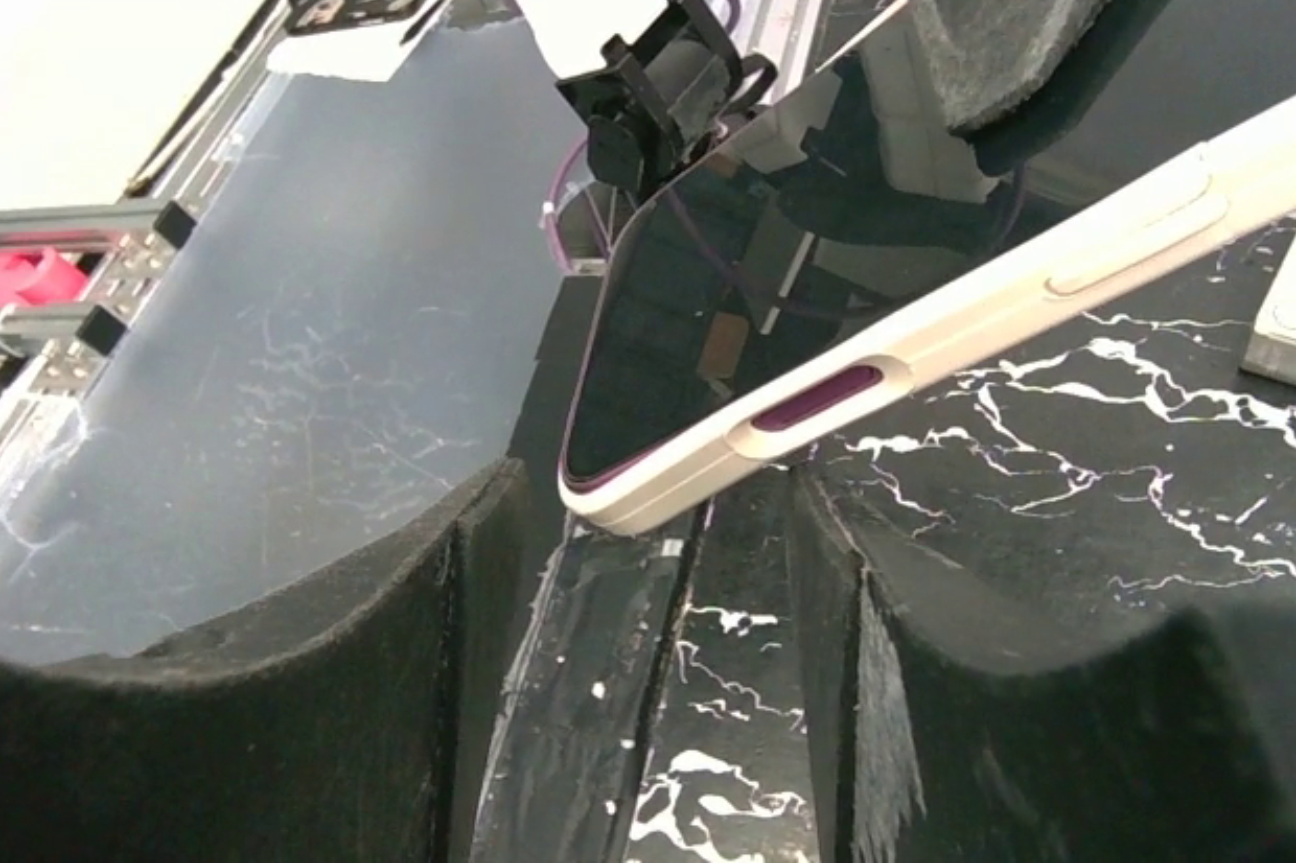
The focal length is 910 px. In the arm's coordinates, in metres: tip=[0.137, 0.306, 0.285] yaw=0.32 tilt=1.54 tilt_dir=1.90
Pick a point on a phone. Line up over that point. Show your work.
Phone: pixel (837, 266)
Spot straight below the gripper: (652, 477)
Offset right in the picture ≈ 0.037 m
Offset up in the picture ≈ 0.004 m
Picture right, in the arm's axes = (cos(yaw), sin(yaw)) = (cos(0.32), sin(0.32)) = (0.949, 0.315)
Picture up, in the arm's axes = (-sin(yaw), cos(yaw)) = (-0.315, 0.949)
Move = offset right * picture right + offset up * picture up = 0.037 * (0.949, 0.315) + 0.004 * (-0.315, 0.949) = (0.034, 0.015) m
Goal = tip + move = (0.137, 0.306) + (0.034, 0.015) = (0.171, 0.321) m
Distance to move = sqrt(0.034^2 + 0.015^2) = 0.037 m
Lined up already (within 0.02 m)? 0.037 >= 0.02, so no
